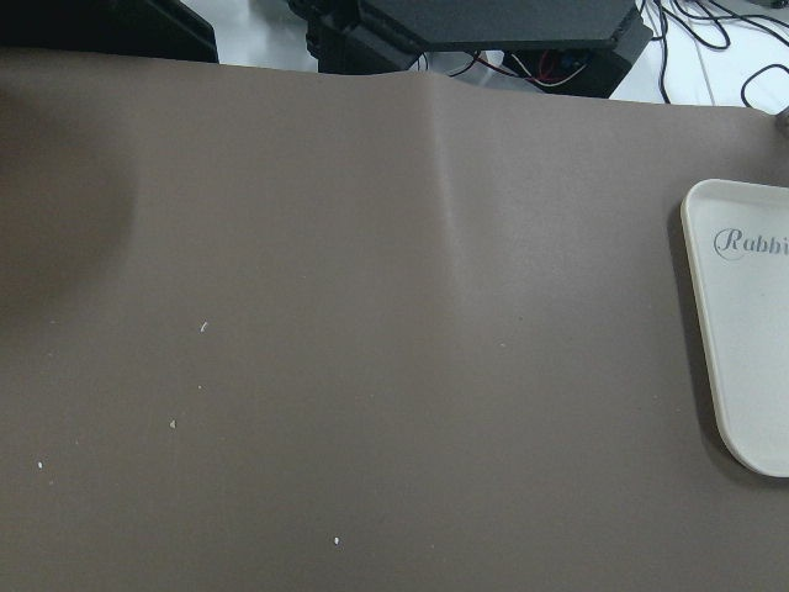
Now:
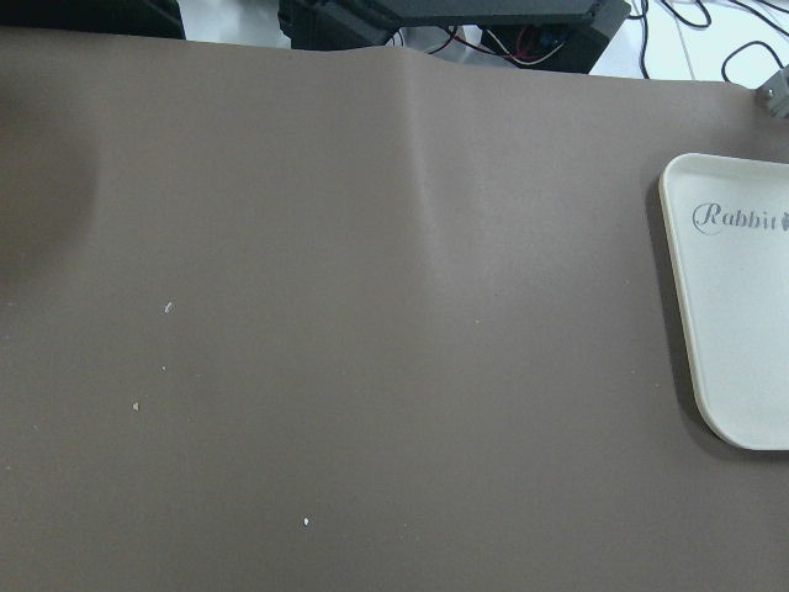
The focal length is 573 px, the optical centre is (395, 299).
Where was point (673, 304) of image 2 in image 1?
[695, 328]
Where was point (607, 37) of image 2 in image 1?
[629, 62]
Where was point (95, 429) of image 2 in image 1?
[133, 446]
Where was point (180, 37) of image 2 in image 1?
[214, 61]
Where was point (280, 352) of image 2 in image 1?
[311, 372]
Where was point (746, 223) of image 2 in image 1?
[767, 249]
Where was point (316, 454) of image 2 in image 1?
[345, 473]
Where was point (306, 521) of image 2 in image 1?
[336, 540]
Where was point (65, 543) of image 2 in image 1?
[104, 557]
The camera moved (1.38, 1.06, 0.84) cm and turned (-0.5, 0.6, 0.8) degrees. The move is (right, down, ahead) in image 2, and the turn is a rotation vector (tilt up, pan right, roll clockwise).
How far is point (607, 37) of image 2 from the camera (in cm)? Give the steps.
In image 1: (629, 62)
Lens distortion: small
Without the rotation = (629, 62) rotated by (0.5, -0.6, -0.8) degrees = (620, 54)
Shift in y = 54 - 37 = 17 px
Pixels from centre = 54 - 299 = -245 px
Depth = (focal length * move down - pixels from centre * move ahead) / shift = (573 * 1.06 - (-245) * 0.84) / 17 = (607.38 - (-205.8)) / 17 = 813.18 / 17 = 47.8 cm
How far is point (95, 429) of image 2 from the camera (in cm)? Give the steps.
In image 1: (133, 446)
Lens distortion: small
Without the rotation = (133, 446) rotated by (0.5, -0.6, -0.8) degrees = (128, 445)
Shift in x = 128 - 95 = 33 px
Pixels from centre = 128 - 395 = -267 px
Depth = (focal length * move right - pixels from centre * move ahead) / shift = (573 * 1.38 - (-267) * 0.84) / 33 = (790.74 - (-224.28)) / 33 = 1015.02 / 33 = 30.8 cm
